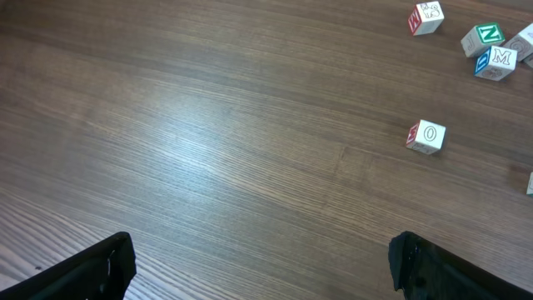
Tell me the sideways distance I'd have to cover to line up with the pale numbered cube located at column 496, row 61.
294 millimetres right
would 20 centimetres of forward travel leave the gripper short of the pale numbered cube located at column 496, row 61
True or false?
true
